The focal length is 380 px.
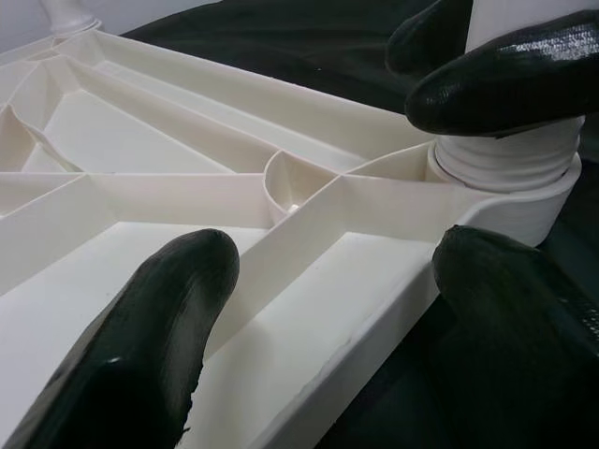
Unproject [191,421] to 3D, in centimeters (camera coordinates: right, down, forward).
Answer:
(-1.8, 3.2, 6.1)

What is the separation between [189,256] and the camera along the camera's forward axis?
66 mm

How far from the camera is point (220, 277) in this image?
75 millimetres

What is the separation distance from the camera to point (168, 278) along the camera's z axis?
0.06 m

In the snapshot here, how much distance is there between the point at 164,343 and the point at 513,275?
50 mm

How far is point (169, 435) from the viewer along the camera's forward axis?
0.150ft

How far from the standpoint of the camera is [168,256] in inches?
2.51

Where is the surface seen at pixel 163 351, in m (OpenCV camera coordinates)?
(-0.018, 0.016, 0.047)

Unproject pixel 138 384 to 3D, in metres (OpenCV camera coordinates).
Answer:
(-0.019, 0.018, 0.044)

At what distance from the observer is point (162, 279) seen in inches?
2.19

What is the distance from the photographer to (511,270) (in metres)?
0.06

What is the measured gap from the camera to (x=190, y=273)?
61 millimetres

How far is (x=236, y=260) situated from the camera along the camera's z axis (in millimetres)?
85
